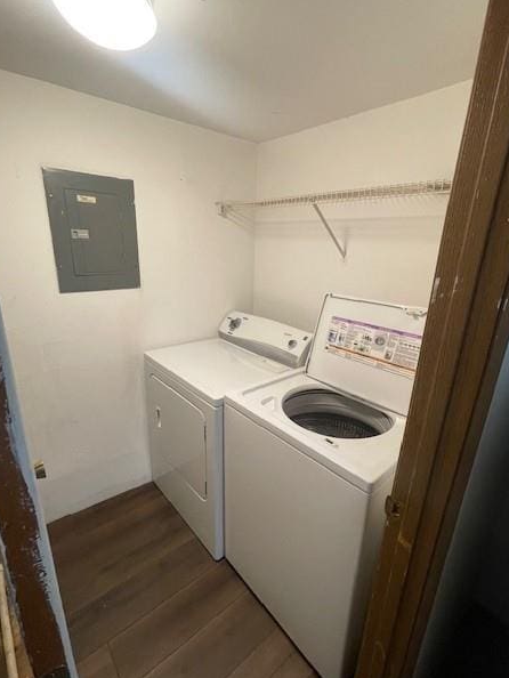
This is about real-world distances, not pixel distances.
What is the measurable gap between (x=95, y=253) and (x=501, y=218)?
6.01ft

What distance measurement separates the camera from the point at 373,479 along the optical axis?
0.96 metres

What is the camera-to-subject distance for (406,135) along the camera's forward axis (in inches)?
62.1

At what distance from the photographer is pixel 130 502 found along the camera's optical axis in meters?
2.15

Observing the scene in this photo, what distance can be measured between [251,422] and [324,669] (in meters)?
0.99

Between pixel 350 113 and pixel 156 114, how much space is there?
1093mm

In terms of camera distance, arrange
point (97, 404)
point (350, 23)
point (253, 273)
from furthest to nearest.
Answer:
point (253, 273)
point (97, 404)
point (350, 23)

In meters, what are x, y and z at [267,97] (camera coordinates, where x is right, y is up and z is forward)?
(0.07, 1.19, 1.59)

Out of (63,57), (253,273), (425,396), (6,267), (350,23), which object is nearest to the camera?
(425,396)

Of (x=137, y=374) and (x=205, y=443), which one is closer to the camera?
(x=205, y=443)

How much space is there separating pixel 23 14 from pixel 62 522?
2.41 metres

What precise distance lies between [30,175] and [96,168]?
31cm

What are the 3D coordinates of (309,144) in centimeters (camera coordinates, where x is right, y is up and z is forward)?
(35, 122, 201)

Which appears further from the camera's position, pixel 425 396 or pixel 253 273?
pixel 253 273

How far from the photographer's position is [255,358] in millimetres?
2045

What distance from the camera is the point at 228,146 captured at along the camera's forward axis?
86.5 inches

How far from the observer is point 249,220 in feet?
7.98

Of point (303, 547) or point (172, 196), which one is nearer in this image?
point (303, 547)

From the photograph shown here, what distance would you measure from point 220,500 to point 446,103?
7.12 feet

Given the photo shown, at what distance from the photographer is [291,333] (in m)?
1.98

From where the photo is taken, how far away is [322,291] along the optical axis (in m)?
2.10

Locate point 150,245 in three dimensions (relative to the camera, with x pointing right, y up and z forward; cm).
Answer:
(-64, 57, 199)

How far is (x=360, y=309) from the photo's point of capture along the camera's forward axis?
1.63 metres
